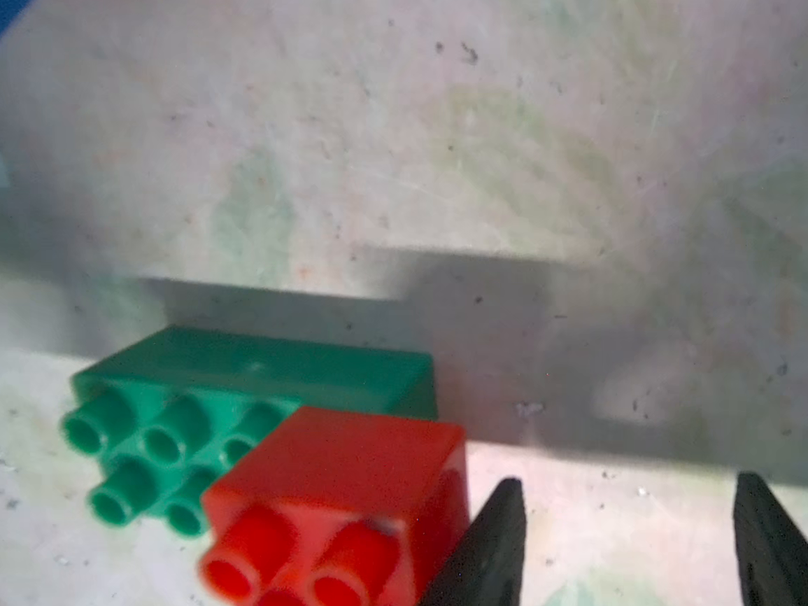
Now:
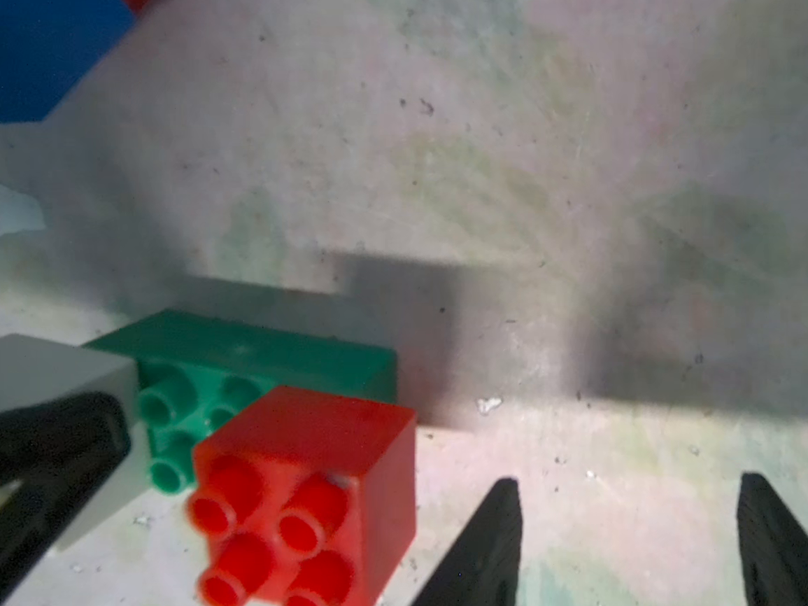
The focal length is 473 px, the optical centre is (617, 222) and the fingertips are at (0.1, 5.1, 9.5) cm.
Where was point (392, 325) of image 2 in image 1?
[421, 319]
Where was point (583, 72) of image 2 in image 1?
[669, 15]
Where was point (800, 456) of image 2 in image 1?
out of view
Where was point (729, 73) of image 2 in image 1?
out of view
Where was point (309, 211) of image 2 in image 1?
[322, 177]
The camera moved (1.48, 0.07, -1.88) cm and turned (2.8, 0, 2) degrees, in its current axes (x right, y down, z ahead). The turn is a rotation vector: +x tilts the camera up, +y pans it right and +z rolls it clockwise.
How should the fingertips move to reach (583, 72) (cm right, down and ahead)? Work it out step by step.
Match in image 1: (669, 15)
Lens distortion: small
Without the rotation = (669, 15) rotated by (-2.8, 0, -2) degrees = (661, 40)
Parallax in x = 661 - 583 = 78 px
Pixels from centre = 661 - 617 = 44 px
Depth = (focal length · move right - pixels from centre · move ahead) / parallax = (473 · 1.48 - 44 · (-1.88)) / 78 = (700.04 - (-82.72)) / 78 = 782.76 / 78 = 10.0 cm
Right of the camera ≈ -0.7 cm
Down from the camera ≈ -3.0 cm
From the fingertips = (right, down, depth) - fingertips = (-0.7, -3.0, 10.0) - (0.1, 5.1, 9.5) = (-0.8, -8.1, 0.5) cm
Would closing now pinch that exact spot? no
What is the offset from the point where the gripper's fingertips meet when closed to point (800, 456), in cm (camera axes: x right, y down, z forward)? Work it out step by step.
Match in image 1: out of view, so can't triangulate
Depth by eye ≈ 11.6 cm
Right of the camera ≈ 4.5 cm
Down from the camera ≈ 5.3 cm
From the fingertips = (right, down, depth) - fingertips = (4.5, 5.3, 11.6) - (0.1, 5.1, 9.5) = (4.4, 0.2, 2.1) cm
Would closing now pinch that exact spot? no
